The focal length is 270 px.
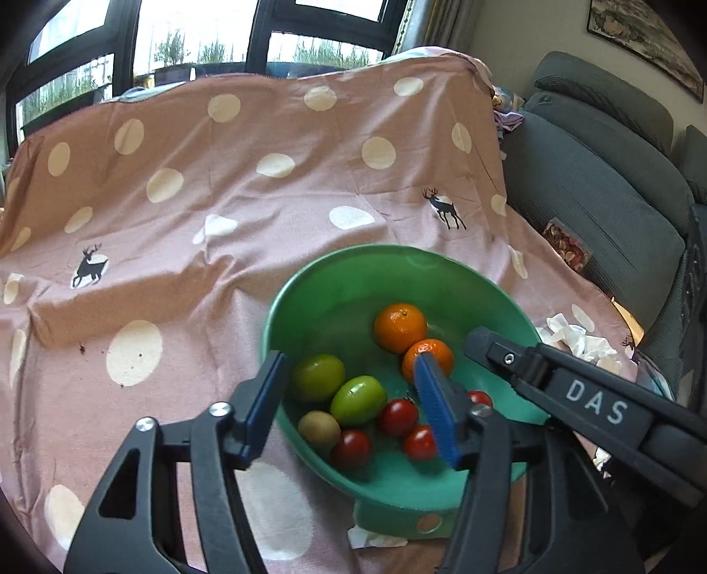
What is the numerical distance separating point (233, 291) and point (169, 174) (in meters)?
0.31

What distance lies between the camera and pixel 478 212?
19.02 inches

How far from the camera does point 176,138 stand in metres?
0.35

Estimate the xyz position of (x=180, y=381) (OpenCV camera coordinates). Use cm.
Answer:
(-14.1, 7.6, 17.9)

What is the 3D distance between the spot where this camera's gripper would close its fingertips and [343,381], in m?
0.07

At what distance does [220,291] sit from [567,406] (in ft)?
0.79

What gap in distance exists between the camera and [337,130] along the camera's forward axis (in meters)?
0.47

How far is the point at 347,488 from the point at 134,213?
0.45 m

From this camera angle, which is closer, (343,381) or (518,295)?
(343,381)

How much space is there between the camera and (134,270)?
0.24 metres

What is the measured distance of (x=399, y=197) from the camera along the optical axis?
0.46m

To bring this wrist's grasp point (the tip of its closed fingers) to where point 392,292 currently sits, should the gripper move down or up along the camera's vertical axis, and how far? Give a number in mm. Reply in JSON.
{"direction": "up", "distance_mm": 32}

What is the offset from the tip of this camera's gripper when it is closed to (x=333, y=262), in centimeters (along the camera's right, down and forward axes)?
(-1.6, -5.5, 7.8)

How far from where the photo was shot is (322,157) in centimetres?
45.8

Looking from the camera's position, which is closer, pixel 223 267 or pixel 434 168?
pixel 223 267

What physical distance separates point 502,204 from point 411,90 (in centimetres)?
32.3

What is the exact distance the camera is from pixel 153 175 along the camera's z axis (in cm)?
33.3

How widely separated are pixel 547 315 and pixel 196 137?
2.190 feet

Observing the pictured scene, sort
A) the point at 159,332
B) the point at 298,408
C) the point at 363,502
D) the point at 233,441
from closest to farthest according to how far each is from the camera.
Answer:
the point at 233,441 < the point at 363,502 < the point at 298,408 < the point at 159,332

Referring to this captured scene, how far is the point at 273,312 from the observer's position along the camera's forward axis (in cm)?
15.5

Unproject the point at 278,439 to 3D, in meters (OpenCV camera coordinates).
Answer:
(-0.046, 0.091, 0.141)

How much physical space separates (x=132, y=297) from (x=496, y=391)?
0.35 metres

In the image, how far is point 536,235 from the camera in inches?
19.17

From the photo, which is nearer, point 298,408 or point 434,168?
point 298,408

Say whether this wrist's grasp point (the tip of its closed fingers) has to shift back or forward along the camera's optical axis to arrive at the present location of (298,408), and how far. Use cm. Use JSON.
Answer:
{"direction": "forward", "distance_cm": 4.4}

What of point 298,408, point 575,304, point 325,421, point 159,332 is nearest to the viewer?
point 325,421

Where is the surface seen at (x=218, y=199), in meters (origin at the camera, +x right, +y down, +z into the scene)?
(-0.206, -0.134, 0.357)
